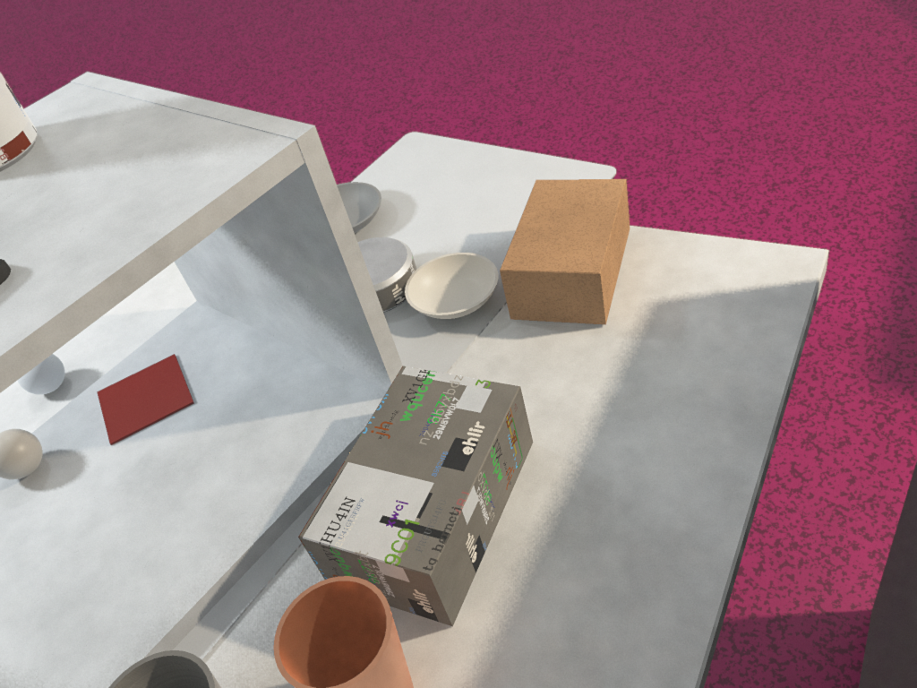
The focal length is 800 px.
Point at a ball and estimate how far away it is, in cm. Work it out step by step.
Position in the image: (19, 453)
Edge pixels: (21, 429), (21, 477)
Span in pixels = 477 - 429 = 48 px
True span ≈ 4.0 cm
Distance from the camera = focal length · true span / span in pixels = 800 · 4.0 / 48 = 66.7 cm
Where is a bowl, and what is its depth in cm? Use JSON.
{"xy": [451, 285], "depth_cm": 77.6}
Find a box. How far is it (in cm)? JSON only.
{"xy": [567, 251], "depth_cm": 68.8}
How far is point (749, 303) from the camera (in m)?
0.68
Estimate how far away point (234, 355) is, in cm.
74.8
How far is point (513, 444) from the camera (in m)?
0.58
